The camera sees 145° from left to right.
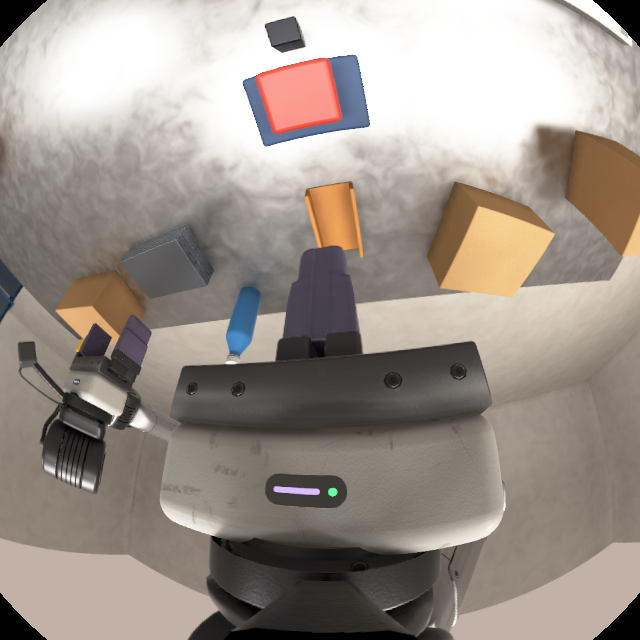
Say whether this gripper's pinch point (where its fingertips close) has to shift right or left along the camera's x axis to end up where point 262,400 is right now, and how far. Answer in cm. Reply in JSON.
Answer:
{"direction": "left", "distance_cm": 2.0}

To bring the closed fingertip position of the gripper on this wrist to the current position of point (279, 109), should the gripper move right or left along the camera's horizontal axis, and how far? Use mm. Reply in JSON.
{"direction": "left", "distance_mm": 53}

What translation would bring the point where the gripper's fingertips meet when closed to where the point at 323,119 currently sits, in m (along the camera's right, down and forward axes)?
(0.000, -0.219, 0.110)

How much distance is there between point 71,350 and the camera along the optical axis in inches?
124.19

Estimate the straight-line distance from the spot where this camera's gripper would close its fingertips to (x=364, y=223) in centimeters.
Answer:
42.1

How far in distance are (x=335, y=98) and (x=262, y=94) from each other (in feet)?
0.286

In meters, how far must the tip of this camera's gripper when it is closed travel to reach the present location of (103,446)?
0.300

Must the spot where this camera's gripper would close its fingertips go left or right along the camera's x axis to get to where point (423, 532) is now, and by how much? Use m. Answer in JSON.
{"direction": "right", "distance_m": 0.017}

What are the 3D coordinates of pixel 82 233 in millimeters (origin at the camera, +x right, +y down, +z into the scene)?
(-690, -251, 474)

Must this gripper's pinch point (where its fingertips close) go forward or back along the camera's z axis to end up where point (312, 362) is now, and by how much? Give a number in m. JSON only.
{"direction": "back", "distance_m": 0.060}

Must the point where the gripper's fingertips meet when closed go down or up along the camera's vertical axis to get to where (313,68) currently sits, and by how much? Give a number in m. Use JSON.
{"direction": "up", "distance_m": 0.261}

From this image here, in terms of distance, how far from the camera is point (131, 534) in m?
3.739

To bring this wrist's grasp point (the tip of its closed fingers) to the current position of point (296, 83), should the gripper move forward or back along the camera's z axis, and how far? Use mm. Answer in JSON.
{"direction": "forward", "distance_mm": 72}

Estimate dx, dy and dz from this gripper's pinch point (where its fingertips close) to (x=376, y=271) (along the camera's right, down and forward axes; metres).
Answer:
(0.134, -0.096, 0.476)

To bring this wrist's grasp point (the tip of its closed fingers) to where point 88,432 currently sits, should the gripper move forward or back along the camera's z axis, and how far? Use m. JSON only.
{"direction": "forward", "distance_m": 0.050}

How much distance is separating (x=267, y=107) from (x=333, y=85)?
0.083 meters

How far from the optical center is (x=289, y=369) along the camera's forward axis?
70mm

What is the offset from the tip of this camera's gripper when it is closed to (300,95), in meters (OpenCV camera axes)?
(-0.027, -0.240, 0.085)

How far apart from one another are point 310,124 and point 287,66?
0.274 ft

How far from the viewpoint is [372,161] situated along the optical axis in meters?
0.390
